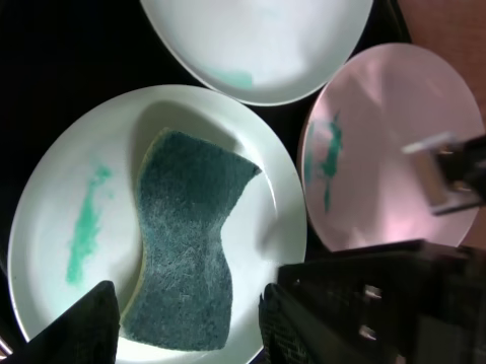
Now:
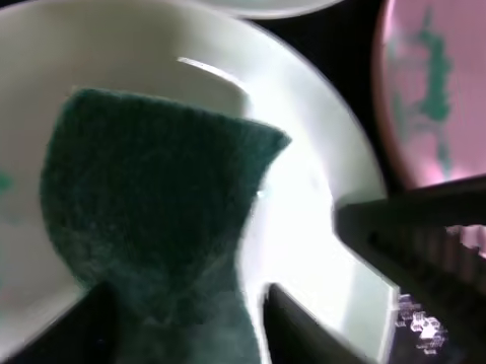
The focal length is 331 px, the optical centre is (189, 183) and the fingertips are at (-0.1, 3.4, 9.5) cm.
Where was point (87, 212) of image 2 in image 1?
[165, 190]
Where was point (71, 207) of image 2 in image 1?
[157, 186]
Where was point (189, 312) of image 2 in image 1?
[206, 247]
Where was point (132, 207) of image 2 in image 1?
[189, 191]
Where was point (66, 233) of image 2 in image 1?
[150, 200]
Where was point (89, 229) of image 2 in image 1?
[164, 199]
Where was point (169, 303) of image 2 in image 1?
[200, 240]
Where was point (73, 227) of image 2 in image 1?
[155, 197]
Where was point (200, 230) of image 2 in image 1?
[215, 208]
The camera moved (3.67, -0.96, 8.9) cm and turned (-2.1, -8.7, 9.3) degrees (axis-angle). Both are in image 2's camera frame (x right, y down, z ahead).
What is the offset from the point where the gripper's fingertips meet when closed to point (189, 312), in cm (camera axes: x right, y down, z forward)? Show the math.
Match in image 1: (206, 247)
Lens distortion: small
With the camera's turn undone = (206, 247) rotated by (2.1, 8.7, -9.3) degrees = (266, 228)
Shift in y = 228 - 312 = -84 px
Pixels from centre = 228 - 183 = 45 px
Depth = (focal length * move down - pixels from centre * move ahead) / shift = (331 * (-0.96) - 45 * 8.9) / (-84) = (-317.76 - 400.5) / (-84) = -718.26 / (-84) = 8.6 cm
Right of the camera = (x - centre x) * depth / focal length = (189 - 189) * 8.6 / 331 = 0.0 cm
Down from the camera = (y - centre y) * depth / focal length = (312 - 183) * 8.6 / 331 = 3.4 cm
Offset = (right, down, depth) - fingertips = (0.0, 3.4, 8.6) - (-0.1, 3.4, 9.5) = (0.1, 0.0, -0.9) cm
Would the fingertips close on that exact spot? yes
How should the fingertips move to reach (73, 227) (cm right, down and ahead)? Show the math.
Match in image 1: (155, 197)
Lens distortion: small
With the camera's turn undone = (155, 197) rotated by (2.1, 8.7, -9.3) degrees = (207, 186)
Shift in x = 207 - 73 = 134 px
Pixels from centre = 207 - 189 = 18 px
Depth = (focal length * move right - pixels from centre * move ahead) / shift = (331 * 3.67 - 18 * 8.9) / 134 = (1214.77 - 160.2) / 134 = 1054.57 / 134 = 7.9 cm
Right of the camera = (x - centre x) * depth / focal length = (73 - 189) * 7.9 / 331 = -2.8 cm
Down from the camera = (y - centre y) * depth / focal length = (227 - 183) * 7.9 / 331 = 1.1 cm
Offset = (right, down, depth) - fingertips = (-2.8, 1.1, 7.9) - (-0.1, 3.4, 9.5) = (-2.7, -2.3, -1.6) cm
Would the fingertips close on that exact spot? no
